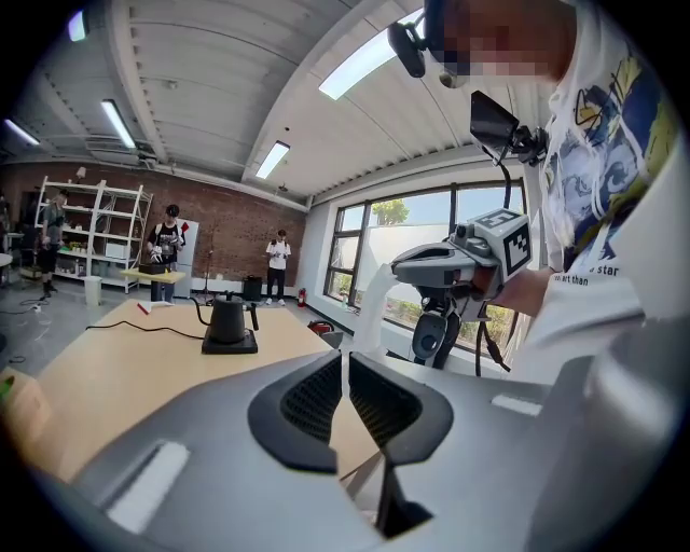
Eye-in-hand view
Which is at less depth: the spot at (x=319, y=226) or the spot at (x=488, y=202)?
(a) the spot at (x=319, y=226)
(b) the spot at (x=488, y=202)
Answer: (b)
Which is the more faraway one, the spot at (x=416, y=149) or the spot at (x=228, y=182)?
(a) the spot at (x=416, y=149)
(b) the spot at (x=228, y=182)
Answer: (b)
Of the two, the spot at (x=400, y=348) and the spot at (x=348, y=247), which one is farther back?
(a) the spot at (x=400, y=348)
(b) the spot at (x=348, y=247)
Answer: (b)
Estimate depth: the spot at (x=364, y=133).
(a) 372 cm
(b) 171 cm
Answer: (b)
How far from the spot at (x=488, y=202) is the spot at (x=319, y=226)?
(a) 198 cm
(b) 338 cm
Answer: (b)
Measure the spot at (x=364, y=133) to the spot at (x=400, y=348), straight line.
(a) 292 cm
(b) 601 cm
Answer: (a)
